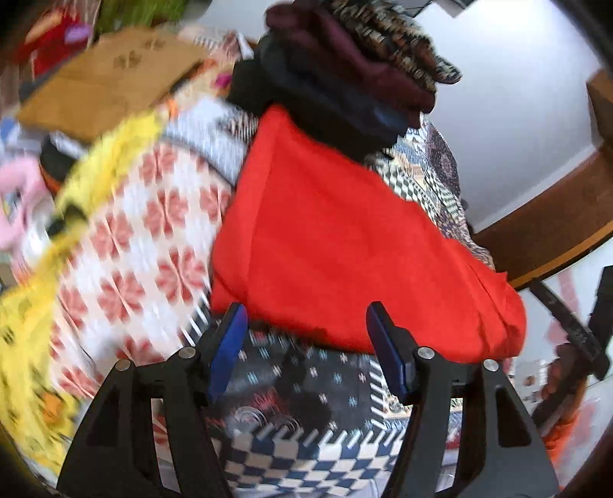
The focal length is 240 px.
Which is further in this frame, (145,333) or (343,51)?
(343,51)

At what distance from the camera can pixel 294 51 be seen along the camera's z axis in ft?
0.614

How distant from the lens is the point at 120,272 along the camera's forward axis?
0.447 ft

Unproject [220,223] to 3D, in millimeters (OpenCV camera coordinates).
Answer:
(-73, -20, 188)

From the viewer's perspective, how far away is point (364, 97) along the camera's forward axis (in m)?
0.244

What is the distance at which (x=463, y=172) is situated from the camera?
1563mm

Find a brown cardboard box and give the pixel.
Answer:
[111, 77]

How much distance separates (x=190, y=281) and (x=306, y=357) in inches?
3.98

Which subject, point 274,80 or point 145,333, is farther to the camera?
point 274,80

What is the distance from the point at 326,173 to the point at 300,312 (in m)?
0.150

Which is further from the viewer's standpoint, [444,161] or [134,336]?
[444,161]

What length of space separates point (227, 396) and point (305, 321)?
0.234ft

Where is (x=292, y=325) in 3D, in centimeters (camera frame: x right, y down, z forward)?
(-0.9, 4.9, 14.2)

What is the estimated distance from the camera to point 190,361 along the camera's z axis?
67 millimetres

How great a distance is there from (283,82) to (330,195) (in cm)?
15.5

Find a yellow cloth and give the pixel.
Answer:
[59,240]

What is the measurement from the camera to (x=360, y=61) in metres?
0.189

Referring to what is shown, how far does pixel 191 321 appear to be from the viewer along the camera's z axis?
0.144 m

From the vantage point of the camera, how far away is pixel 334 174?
9.51 inches
